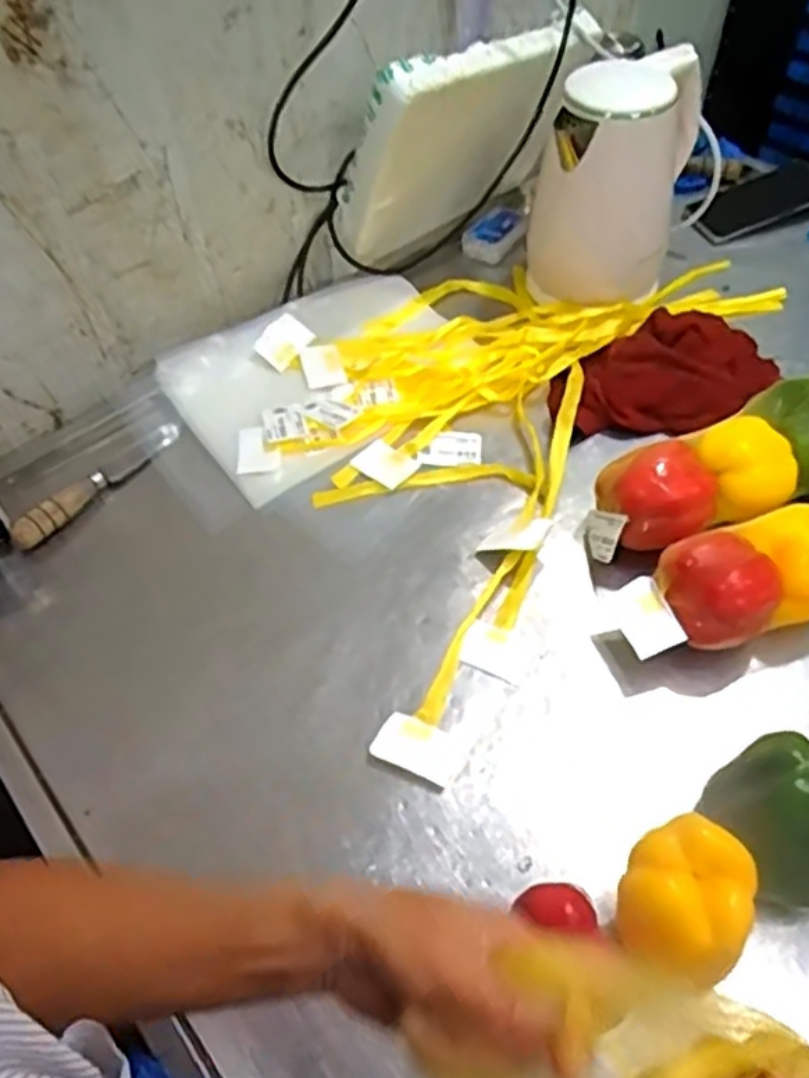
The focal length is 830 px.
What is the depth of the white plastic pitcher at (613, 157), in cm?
85.9
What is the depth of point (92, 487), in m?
0.77
